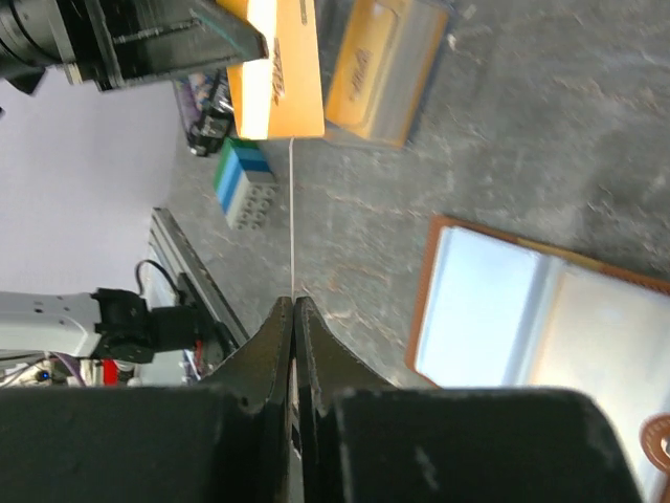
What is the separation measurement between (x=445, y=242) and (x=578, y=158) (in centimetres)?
8.0

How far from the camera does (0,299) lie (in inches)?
17.63

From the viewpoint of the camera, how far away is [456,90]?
0.901ft

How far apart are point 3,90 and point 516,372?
0.744 m

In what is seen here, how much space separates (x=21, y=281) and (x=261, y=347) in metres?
0.846

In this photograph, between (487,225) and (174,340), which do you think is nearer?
(487,225)

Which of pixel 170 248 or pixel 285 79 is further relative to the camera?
pixel 170 248

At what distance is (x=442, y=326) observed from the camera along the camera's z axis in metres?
0.273

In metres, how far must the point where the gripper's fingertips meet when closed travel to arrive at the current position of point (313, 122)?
0.131

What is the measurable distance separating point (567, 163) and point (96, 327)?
495 millimetres

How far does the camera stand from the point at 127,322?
0.536 m

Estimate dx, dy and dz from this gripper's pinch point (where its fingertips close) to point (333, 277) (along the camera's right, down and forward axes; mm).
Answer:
(11, 4, 228)

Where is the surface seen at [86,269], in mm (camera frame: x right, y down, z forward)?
(-464, 34, 808)

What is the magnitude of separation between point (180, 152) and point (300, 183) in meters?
0.379

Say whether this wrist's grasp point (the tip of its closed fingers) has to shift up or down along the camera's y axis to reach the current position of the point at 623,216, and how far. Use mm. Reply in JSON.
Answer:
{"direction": "up", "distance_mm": 33}

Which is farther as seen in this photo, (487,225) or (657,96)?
(487,225)

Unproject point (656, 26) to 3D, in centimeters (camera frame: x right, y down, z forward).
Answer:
(13.1, -9.2, 19.5)

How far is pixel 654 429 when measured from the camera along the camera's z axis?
0.169m

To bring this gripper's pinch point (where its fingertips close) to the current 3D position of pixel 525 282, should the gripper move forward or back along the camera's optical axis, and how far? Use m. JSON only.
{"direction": "forward", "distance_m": 0.083}

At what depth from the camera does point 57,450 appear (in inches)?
1.17

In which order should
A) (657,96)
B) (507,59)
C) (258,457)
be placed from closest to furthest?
(258,457) → (657,96) → (507,59)

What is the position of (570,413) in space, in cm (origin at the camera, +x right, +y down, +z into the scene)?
(1.7, 1.2, 3.4)

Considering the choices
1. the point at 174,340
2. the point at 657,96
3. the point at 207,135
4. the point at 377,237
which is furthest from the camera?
the point at 174,340

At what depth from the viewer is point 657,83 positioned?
195mm

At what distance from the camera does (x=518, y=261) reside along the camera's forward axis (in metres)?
0.234

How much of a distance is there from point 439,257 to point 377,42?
0.137 meters

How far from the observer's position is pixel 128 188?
2.560ft
